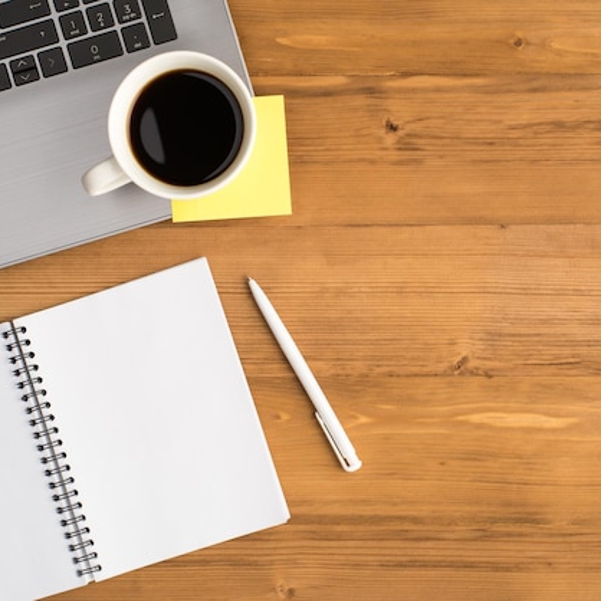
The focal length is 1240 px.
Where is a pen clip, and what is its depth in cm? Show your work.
Position in the image: (338, 452)
Edges: (315, 413), (355, 470)
Span in the image = √((355 - 315)² + (470 - 413)²) = 70 px
Real span ≈ 4.4 cm
Depth = focal length × real span / span in the image = 1240 × 4.4 / 70 = 77.9 cm
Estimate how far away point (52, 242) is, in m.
0.769
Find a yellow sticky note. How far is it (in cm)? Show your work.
Position in the image: (253, 177)
Edges: (206, 220), (283, 97)
Span in the image = √((283 - 206)² + (220 - 97)²) = 145 px
Real span ≈ 9.2 cm
Depth = focal length × real span / span in the image = 1240 × 9.2 / 145 = 78.7 cm
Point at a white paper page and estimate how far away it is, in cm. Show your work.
Position in the image: (156, 417)
Edges: (118, 288), (196, 547)
Span in the image = √((196 - 118)² + (547 - 288)²) = 270 px
Real span ≈ 17.1 cm
Depth = focal length × real span / span in the image = 1240 × 17.1 / 270 = 78.5 cm
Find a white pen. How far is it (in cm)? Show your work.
Position in the image: (308, 383)
Edges: (250, 278), (355, 470)
Span in the image = √((355 - 250)² + (470 - 278)²) = 219 px
Real span ≈ 13.9 cm
Depth = focal length × real span / span in the image = 1240 × 13.9 / 219 = 78.7 cm
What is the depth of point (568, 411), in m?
0.792
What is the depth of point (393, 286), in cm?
79.2
